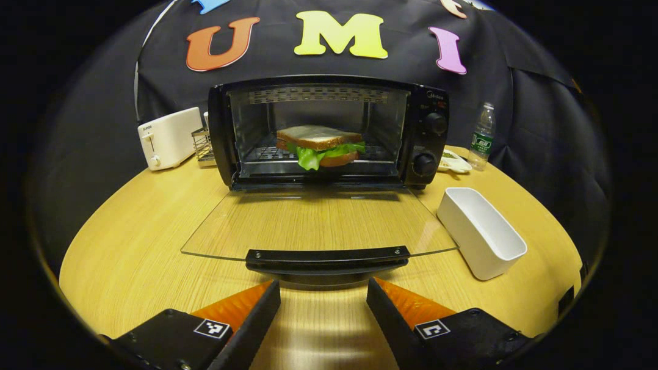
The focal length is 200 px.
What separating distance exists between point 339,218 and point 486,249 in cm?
19.4

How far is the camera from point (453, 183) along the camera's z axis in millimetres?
356

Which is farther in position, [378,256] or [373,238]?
[373,238]

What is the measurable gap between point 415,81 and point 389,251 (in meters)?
0.72

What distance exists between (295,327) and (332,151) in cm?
23.9

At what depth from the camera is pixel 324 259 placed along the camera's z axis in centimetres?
14.8

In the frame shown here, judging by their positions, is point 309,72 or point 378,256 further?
point 309,72

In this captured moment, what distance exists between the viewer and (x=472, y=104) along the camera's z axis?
617mm

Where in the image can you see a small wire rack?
[203, 145]

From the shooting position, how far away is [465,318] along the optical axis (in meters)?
0.06

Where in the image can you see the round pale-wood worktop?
(134,251)

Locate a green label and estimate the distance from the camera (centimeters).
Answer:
(481,137), 38.5 centimeters

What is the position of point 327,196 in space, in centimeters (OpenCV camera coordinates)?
(-0.2, 2.0, 30.6)

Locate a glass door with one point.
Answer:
(321,225)

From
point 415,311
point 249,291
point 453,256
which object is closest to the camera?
point 415,311

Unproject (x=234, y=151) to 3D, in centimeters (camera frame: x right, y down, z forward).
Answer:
(-14.1, -6.0, 26.5)

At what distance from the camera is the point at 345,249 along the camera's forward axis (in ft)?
0.68

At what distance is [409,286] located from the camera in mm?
162

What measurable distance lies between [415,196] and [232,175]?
301 millimetres

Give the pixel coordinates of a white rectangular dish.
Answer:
[481,232]

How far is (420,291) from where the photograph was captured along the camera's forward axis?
15.5 centimetres

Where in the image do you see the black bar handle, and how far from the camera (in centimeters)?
(327,258), 14.9 centimeters

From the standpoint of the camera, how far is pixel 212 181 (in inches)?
13.72
